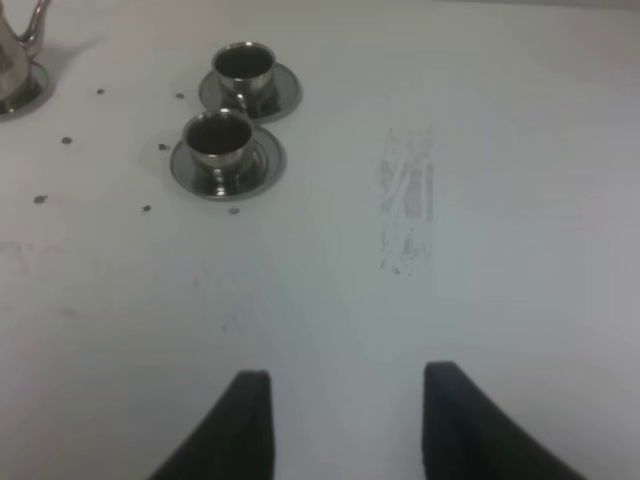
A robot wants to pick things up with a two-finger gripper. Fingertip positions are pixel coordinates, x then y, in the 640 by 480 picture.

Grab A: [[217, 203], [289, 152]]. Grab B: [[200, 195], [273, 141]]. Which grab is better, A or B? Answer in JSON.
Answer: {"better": "B", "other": "slips"}

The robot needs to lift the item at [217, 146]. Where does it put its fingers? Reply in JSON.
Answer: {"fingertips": [[172, 172], [274, 153]]}

